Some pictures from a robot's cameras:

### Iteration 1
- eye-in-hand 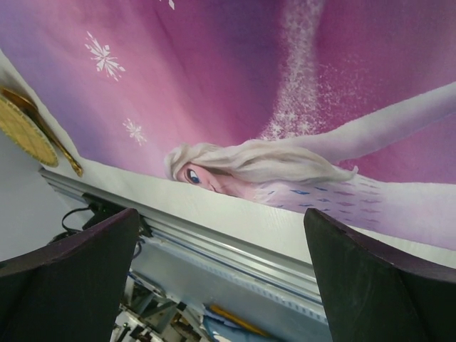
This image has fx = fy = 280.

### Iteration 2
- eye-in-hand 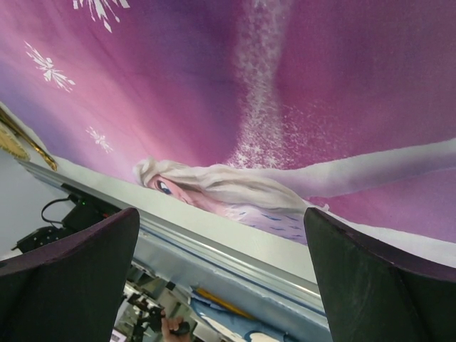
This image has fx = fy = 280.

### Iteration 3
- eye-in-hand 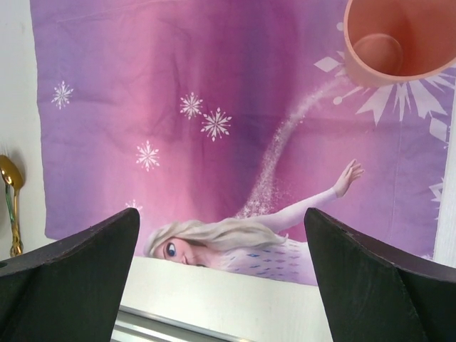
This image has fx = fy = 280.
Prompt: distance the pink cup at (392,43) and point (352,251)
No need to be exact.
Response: I get 12 in.

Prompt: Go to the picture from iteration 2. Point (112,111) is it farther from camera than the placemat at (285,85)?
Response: Yes.

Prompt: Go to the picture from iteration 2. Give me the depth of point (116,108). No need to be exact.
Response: About 8 in from the camera.

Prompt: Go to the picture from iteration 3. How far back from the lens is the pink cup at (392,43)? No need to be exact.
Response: Roughly 12 in.

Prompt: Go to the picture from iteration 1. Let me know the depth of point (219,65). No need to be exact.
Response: I'd say 7 in.

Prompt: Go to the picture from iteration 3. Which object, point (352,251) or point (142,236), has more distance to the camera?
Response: I'd go with point (142,236).

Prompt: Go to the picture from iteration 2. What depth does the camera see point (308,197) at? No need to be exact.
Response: 7 in or so.

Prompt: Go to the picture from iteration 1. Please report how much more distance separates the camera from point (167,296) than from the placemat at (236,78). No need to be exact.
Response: About 31 in further away.

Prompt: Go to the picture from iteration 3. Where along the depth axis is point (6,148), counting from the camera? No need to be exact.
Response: The depth is 20 in.

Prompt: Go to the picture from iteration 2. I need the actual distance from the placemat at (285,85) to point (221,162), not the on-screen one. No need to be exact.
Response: Just about 4 in.

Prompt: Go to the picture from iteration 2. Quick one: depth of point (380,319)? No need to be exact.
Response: Point (380,319) sits about 3 in away.

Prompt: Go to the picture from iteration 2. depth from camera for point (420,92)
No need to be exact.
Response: I'd say 4 in.

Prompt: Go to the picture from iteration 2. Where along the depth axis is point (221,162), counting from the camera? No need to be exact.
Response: 8 in from the camera.

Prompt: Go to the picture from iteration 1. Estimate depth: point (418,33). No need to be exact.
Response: Roughly 5 in.

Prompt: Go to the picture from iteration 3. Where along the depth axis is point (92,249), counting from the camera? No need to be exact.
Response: Somewhere near 4 in.

